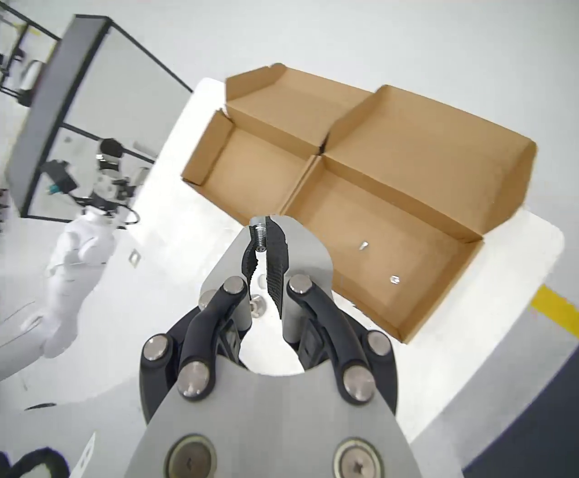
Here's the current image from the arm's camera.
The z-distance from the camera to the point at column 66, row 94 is 22.0 inches.
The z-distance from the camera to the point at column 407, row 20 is 44.0 inches.
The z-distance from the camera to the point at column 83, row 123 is 24.8 inches.
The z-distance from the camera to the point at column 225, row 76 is 61.2 inches.
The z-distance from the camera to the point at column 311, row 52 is 52.1 inches.
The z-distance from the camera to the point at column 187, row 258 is 24.9 inches.
